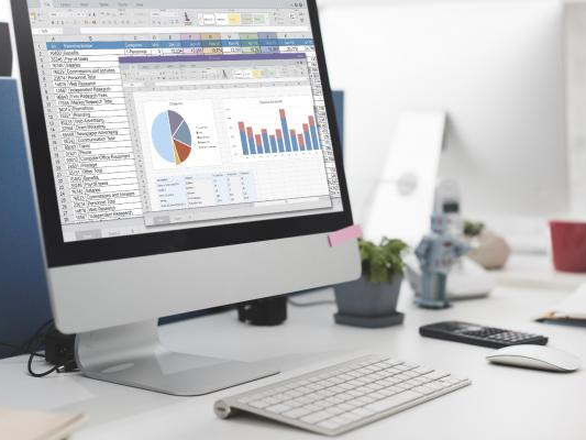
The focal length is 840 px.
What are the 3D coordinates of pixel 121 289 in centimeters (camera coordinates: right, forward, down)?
(-21, 101, 8)

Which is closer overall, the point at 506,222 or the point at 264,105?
the point at 264,105

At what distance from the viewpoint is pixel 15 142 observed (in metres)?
1.28

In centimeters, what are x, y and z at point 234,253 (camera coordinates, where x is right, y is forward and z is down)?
(-8, 113, 5)

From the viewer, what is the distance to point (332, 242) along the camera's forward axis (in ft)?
4.06

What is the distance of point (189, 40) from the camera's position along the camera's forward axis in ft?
3.75

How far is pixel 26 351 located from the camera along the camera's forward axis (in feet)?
4.23

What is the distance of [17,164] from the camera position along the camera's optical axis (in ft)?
4.19

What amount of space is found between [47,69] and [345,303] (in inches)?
26.3

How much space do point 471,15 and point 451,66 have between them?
0.38ft

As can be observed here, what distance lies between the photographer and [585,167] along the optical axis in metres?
2.48

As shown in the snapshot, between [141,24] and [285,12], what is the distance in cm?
25

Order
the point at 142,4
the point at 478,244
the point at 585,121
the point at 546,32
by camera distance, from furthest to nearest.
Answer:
1. the point at 585,121
2. the point at 478,244
3. the point at 546,32
4. the point at 142,4

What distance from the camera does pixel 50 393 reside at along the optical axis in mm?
1069

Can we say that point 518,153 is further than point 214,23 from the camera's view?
Yes

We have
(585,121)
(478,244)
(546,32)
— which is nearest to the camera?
(546,32)

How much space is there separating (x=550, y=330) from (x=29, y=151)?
34.5 inches

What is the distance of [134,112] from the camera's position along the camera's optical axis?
1064 millimetres

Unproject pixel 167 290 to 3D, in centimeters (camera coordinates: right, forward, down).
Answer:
(-16, 105, 9)

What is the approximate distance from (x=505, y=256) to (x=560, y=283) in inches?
8.7

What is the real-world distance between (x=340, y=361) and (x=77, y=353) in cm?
37

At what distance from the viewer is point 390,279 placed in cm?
142

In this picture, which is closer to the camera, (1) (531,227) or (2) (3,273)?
(2) (3,273)
